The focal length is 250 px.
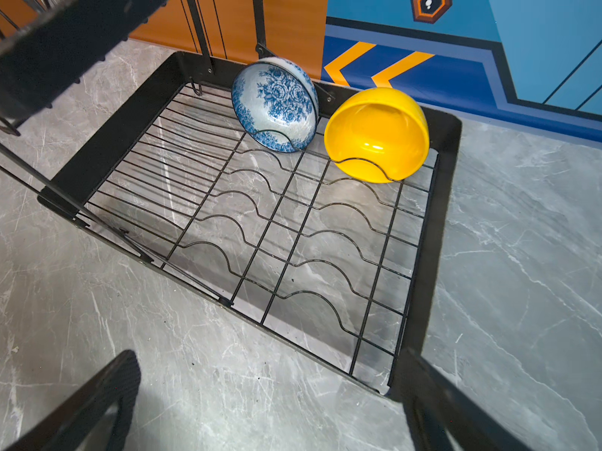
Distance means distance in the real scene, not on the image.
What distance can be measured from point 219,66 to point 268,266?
0.292m

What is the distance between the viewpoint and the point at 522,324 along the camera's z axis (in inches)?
11.07

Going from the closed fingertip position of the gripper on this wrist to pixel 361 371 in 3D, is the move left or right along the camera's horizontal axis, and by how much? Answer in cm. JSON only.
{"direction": "right", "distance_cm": 6.9}

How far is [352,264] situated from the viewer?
30.0 cm

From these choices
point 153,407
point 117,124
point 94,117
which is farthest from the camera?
point 94,117

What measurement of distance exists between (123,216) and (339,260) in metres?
0.290

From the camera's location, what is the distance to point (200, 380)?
24.8 centimetres

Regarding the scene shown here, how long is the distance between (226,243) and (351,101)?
8.11 inches

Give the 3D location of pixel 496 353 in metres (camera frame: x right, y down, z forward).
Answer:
(0.184, 0.114, 0.269)

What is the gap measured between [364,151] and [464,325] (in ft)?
0.680

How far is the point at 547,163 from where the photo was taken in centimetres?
36.5

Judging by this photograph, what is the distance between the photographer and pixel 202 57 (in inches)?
14.20

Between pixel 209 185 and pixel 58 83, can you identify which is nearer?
pixel 58 83

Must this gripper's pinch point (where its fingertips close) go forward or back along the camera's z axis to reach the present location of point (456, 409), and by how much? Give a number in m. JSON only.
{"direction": "back", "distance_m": 0.021}

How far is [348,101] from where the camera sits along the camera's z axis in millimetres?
274

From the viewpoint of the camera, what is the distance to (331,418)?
241 mm

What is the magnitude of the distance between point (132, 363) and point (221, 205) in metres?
0.262

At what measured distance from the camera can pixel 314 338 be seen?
26.8 cm

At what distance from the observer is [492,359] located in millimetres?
267

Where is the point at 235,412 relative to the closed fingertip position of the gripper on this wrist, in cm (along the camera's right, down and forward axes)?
(-5.0, 11.8, 14.4)

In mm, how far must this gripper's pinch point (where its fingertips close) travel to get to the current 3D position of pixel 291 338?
183

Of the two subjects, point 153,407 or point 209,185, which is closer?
point 153,407

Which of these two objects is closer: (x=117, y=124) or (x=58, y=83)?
(x=58, y=83)

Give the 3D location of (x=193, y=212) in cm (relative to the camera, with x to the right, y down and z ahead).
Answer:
(-14.4, -1.7, 32.4)

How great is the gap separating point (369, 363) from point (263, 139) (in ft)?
0.948

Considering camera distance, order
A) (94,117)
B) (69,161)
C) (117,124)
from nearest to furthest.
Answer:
1. (69,161)
2. (117,124)
3. (94,117)

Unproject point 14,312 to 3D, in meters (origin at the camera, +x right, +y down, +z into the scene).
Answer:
(-0.341, 0.098, 0.265)
